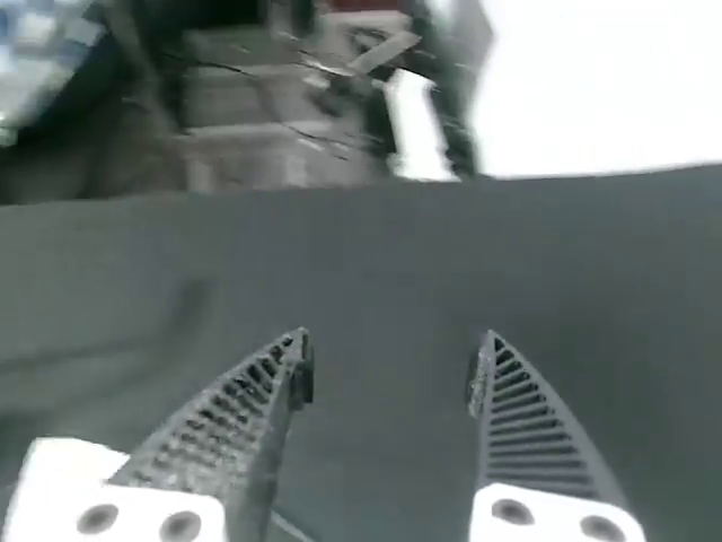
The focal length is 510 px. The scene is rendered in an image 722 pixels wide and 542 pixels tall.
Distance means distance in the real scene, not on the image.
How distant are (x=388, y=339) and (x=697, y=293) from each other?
0.183 m

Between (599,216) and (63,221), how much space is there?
1.112 feet

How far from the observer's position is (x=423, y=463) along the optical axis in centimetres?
25.6

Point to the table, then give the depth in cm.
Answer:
[451, 250], 31.4 cm

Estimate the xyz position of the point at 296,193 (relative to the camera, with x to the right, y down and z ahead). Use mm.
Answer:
(-38, -47, 335)

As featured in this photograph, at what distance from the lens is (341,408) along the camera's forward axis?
269 millimetres

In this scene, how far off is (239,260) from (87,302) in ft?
0.294

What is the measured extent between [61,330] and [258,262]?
4.56 inches

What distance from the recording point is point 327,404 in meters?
0.270

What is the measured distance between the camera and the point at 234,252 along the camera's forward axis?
0.314 m

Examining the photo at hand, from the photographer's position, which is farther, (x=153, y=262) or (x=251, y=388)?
(x=153, y=262)

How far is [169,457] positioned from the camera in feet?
0.283

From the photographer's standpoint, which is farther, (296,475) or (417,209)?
(417,209)

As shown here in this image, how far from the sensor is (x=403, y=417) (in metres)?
0.266

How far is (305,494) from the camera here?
9.83 inches

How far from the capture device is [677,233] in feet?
1.046

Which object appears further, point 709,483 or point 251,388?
point 709,483

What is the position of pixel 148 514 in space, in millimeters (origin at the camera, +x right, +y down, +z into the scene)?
(-29, 35, 72)
